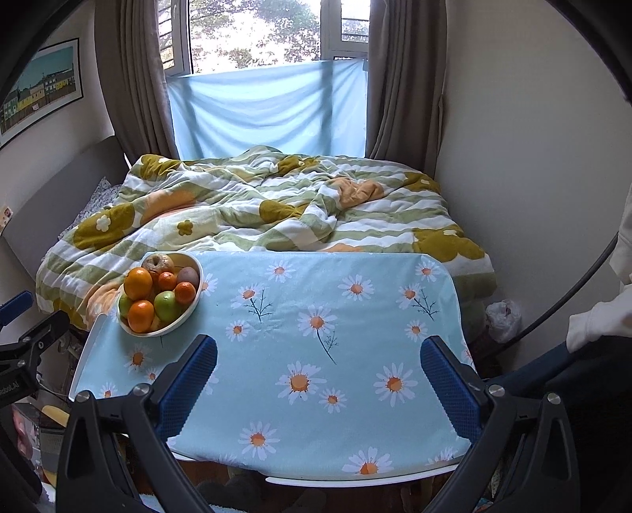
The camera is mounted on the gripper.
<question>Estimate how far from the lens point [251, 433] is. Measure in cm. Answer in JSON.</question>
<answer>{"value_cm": 26.0}</answer>
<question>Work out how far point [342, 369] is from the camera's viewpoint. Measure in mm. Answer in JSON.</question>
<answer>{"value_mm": 328}</answer>
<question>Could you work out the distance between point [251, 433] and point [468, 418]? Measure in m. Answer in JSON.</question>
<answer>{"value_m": 0.292}</answer>
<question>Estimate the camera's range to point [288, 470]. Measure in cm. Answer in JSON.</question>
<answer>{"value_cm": 22.4}</answer>
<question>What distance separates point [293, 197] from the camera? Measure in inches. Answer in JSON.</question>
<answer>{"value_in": 38.5}</answer>
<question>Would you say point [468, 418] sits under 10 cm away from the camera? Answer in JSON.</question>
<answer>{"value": true}</answer>
